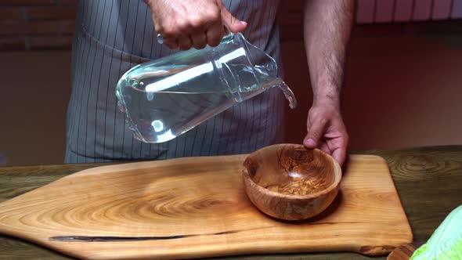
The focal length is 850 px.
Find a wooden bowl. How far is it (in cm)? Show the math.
Location: (291, 181)
Opposite edges: (242, 176), (338, 184)
Size in pixels = sqrt((338 - 242)**2 + (184 - 176)**2) = 96 px
Real size ~ 14.7 cm
Distance from the camera = focal length * real size / size in pixels = 850 * 14.7 / 96 = 130.2 cm
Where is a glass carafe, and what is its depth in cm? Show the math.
Location: (194, 87)
Opposite edges: (122, 110), (274, 62)
Size in pixels = sqrt((274 - 122)**2 + (110 - 62)**2) = 159 px
Real size ~ 23.1 cm
Distance from the camera = focal length * real size / size in pixels = 850 * 23.1 / 159 = 123.5 cm
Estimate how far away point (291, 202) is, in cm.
117.9
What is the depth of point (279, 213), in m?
1.198
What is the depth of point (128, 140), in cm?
145.5
